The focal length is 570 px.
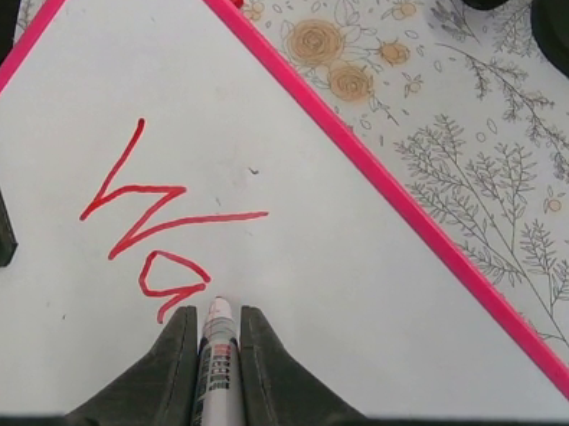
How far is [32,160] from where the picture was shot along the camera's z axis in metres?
0.21

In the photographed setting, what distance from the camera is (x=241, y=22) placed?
0.18 meters

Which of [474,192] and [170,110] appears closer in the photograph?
[170,110]

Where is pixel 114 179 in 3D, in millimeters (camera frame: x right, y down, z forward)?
(-62, -12, 203)

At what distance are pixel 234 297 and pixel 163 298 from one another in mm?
28

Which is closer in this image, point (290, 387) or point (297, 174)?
point (290, 387)

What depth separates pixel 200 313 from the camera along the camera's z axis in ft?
0.66

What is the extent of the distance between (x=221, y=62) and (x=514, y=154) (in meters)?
0.26

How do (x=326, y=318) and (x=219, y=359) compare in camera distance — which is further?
(x=326, y=318)

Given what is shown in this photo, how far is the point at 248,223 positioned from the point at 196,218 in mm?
19

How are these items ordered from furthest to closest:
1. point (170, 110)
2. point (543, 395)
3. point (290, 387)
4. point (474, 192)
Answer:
point (474, 192) → point (170, 110) → point (543, 395) → point (290, 387)

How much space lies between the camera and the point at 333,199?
18.5 centimetres

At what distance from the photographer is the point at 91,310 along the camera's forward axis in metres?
0.21

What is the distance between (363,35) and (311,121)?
10.00 inches

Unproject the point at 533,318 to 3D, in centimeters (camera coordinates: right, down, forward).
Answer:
(14.6, 6.3, 34.4)

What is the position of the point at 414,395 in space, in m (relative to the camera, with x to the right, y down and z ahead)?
(0.041, 0.058, 0.182)

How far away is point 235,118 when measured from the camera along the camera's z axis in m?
0.19

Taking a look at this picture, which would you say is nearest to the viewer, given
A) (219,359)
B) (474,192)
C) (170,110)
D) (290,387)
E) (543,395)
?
(290,387)

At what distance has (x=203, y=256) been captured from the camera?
198mm

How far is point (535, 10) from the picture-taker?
1.358 ft

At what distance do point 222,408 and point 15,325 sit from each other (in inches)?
6.37

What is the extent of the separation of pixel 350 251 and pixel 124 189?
0.08m

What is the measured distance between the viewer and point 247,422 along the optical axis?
93mm
